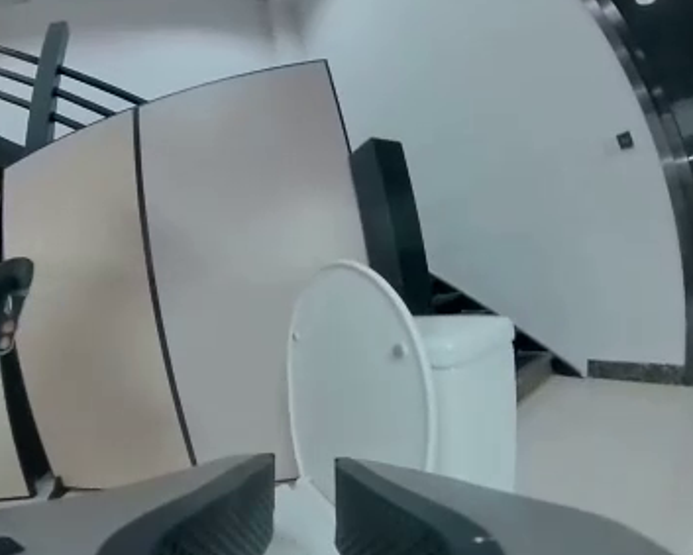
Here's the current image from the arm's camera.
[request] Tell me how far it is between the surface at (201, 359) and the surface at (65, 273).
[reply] I'd say 76.9cm.
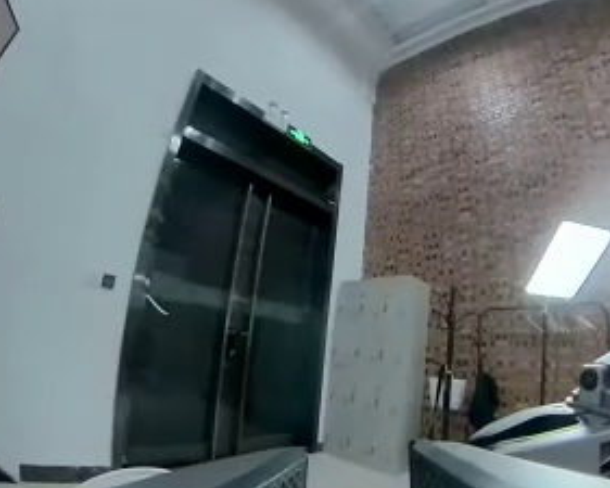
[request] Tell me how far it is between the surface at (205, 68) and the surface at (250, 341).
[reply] I'd say 248.6cm.
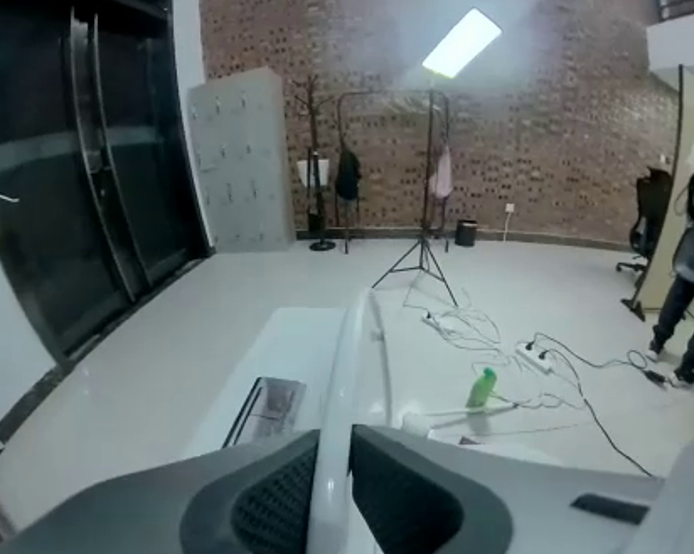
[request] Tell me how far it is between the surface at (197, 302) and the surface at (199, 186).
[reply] I'd say 138.8cm.
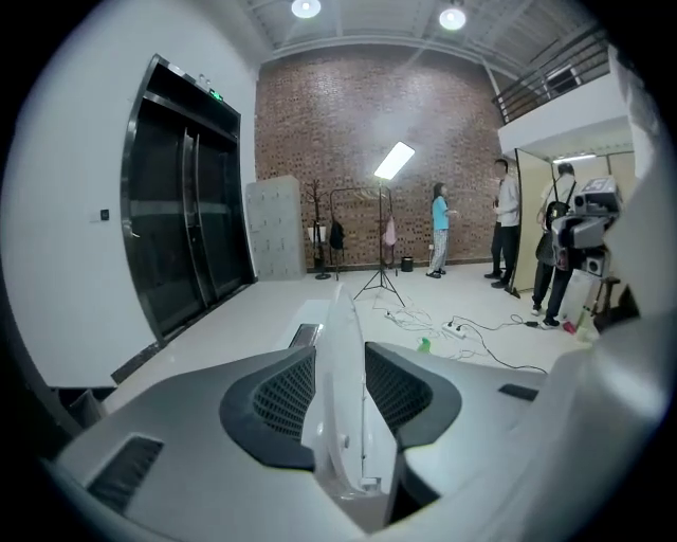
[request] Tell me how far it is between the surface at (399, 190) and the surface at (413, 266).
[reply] I'd say 141.0cm.
